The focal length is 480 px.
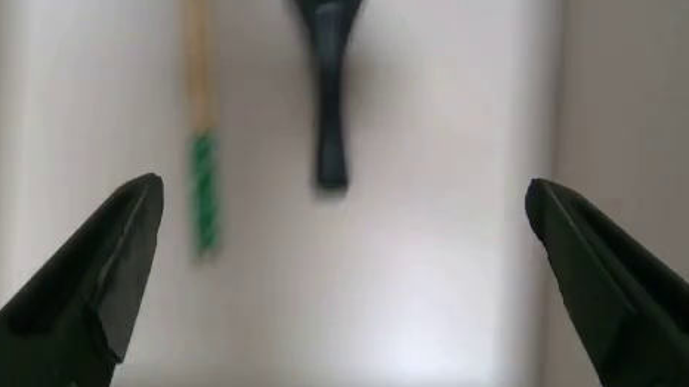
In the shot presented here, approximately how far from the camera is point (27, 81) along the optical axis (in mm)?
267

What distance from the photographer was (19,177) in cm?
27.7

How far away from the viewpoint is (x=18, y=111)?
272 mm

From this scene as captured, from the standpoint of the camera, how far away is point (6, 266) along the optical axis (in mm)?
277
